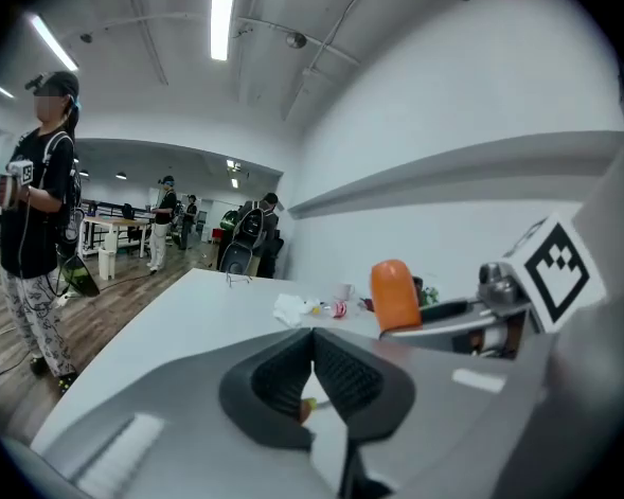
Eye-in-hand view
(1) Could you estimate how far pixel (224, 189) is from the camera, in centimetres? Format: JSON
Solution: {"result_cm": 407.0}
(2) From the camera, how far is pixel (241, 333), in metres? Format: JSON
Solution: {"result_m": 0.357}
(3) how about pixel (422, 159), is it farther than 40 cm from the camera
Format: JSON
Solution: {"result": true}
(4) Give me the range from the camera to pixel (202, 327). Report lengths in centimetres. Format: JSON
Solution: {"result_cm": 32.5}
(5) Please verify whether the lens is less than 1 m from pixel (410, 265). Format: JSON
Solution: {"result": true}
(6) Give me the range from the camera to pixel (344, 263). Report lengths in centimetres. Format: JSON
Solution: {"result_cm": 123.2}
